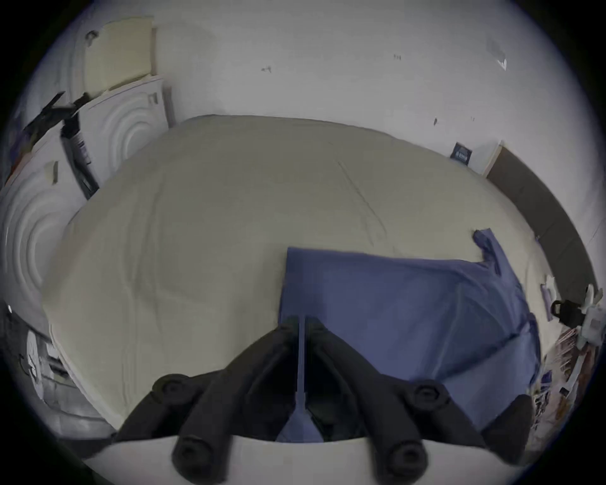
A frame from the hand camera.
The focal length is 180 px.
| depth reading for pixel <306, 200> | 32 centimeters |
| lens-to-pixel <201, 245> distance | 24 centimeters |
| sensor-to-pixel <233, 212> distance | 28 centimeters |
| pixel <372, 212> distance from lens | 32 centimeters |
